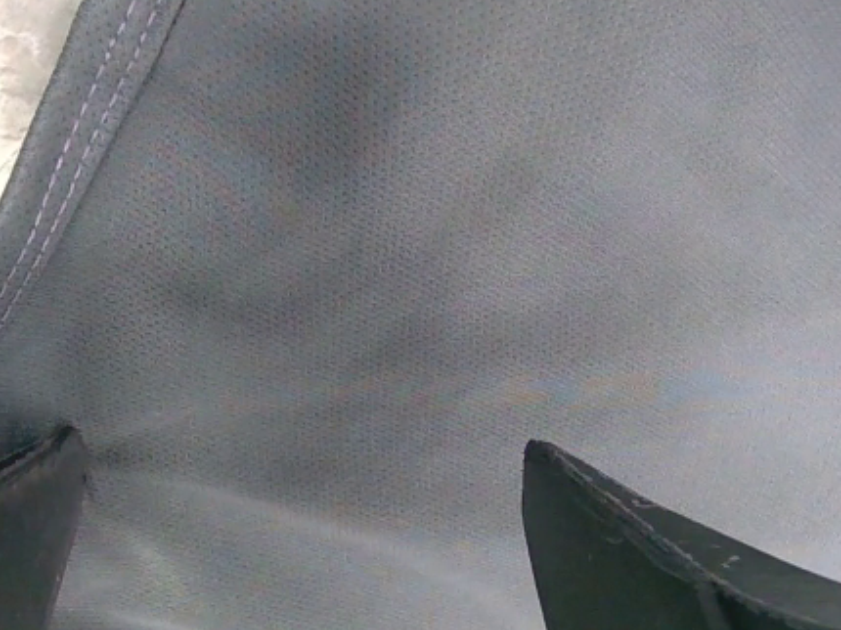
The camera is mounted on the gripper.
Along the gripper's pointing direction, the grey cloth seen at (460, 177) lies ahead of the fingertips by 0.029 m.
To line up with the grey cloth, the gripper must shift right.
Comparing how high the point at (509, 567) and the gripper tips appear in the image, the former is lower.
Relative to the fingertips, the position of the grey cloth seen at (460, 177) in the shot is higher.
